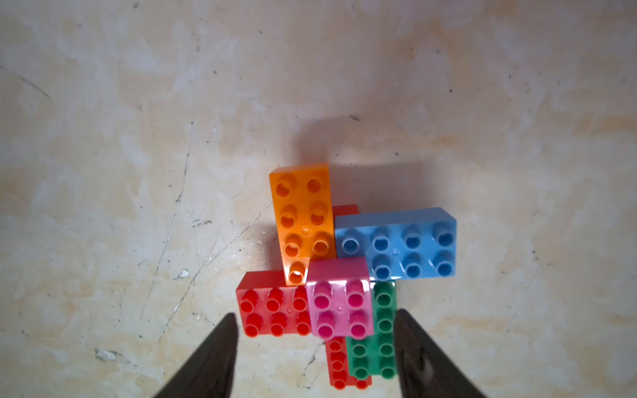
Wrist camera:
Input: Say which is nearer to the lens: the surface at (417, 394) or the pinwheel at (339, 302). Answer in JSON.
Output: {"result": "surface at (417, 394)"}
Input: Depth estimate for the surface at (53, 365), please. Measure in cm. Answer in JSON.
Output: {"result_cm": 22.3}
Input: which is nearer, the surface at (240, 372) or the surface at (486, 118)
Answer in JSON.
Output: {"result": "surface at (486, 118)"}
